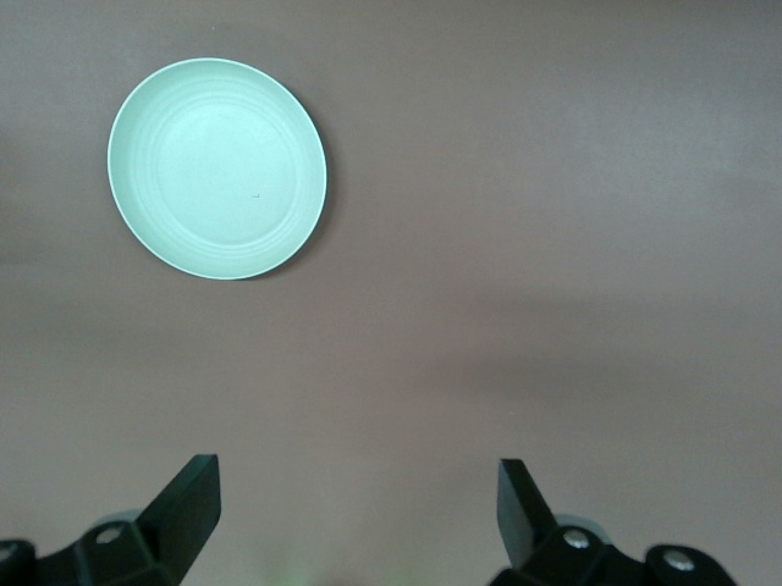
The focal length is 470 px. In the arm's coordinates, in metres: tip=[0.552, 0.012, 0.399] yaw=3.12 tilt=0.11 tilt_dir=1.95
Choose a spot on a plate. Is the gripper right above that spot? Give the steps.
Plate: at (218, 159)
Spot straight below the gripper: (367, 274)
Gap right in the picture: about -0.158 m
Gap up in the picture: about 0.132 m
Picture right, in the arm's axes = (cos(yaw), sin(yaw)) = (cos(3.12), sin(3.12)) = (-1.000, 0.022)
Picture up, in the arm's axes = (-sin(yaw), cos(yaw)) = (-0.022, -1.000)
Move = gap right * picture right + gap up * picture up = -0.158 * (-1.000, 0.022) + 0.132 * (-0.022, -1.000) = (0.155, -0.135) m
New position = tip + move = (0.552, 0.012) + (0.155, -0.135) = (0.707, -0.123) m
Length of the move = sqrt(0.155^2 + (-0.135)^2) = 0.206 m
Lined up (within 0.02 m)? 0.206 >= 0.02, so no
